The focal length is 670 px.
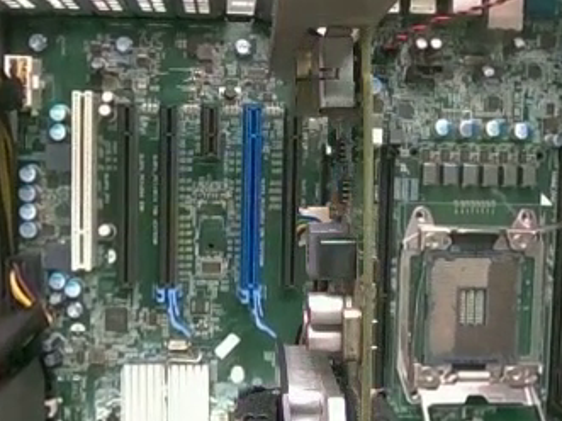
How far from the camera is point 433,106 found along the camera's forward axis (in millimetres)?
343

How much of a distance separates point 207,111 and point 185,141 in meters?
0.020

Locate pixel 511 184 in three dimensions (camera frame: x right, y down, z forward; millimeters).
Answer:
(118, -13, 343)

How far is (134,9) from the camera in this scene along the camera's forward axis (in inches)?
12.29

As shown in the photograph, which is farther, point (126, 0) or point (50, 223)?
point (50, 223)

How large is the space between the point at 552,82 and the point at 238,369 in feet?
0.720

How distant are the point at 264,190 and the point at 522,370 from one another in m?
0.165

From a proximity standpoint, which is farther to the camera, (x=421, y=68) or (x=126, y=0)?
(x=421, y=68)

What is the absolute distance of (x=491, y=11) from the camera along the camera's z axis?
1.026 feet

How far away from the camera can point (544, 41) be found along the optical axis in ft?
1.134

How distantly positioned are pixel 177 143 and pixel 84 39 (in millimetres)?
68

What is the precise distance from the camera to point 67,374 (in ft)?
1.101

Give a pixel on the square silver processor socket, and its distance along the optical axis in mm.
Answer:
(466,306), 349 mm

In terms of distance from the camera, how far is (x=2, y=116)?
301 millimetres

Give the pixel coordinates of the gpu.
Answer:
(362, 223)

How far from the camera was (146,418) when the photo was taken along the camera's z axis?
33.4 cm

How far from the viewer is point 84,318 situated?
1.095 feet

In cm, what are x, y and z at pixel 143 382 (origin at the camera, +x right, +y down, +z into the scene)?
(-6.9, 8.6, 33.3)
